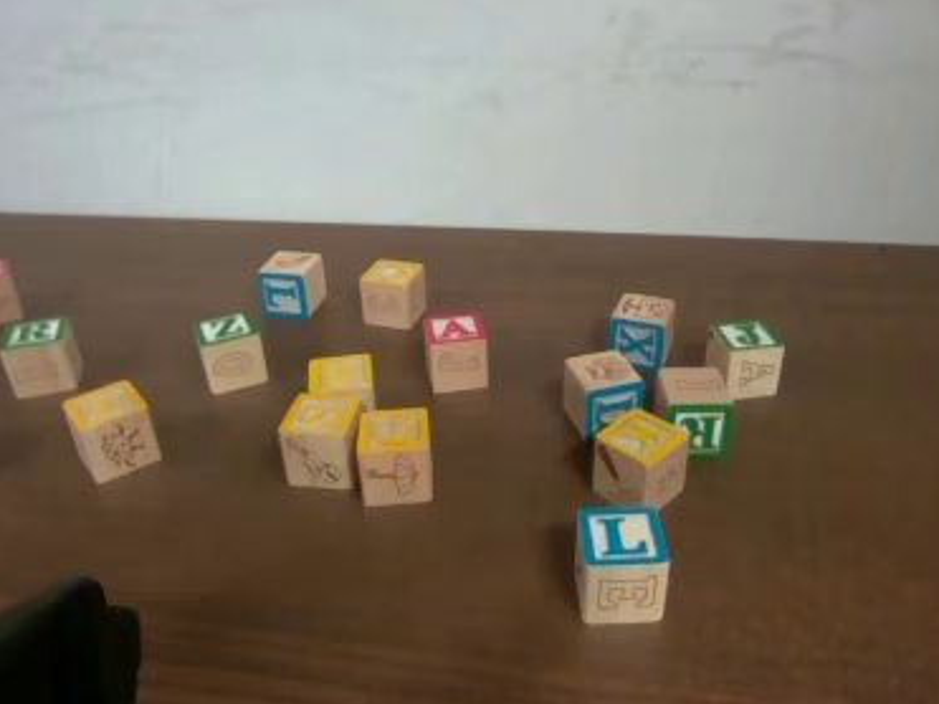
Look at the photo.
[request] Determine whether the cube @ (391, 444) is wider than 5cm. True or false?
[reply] False.
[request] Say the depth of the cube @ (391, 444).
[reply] About 35.5cm.
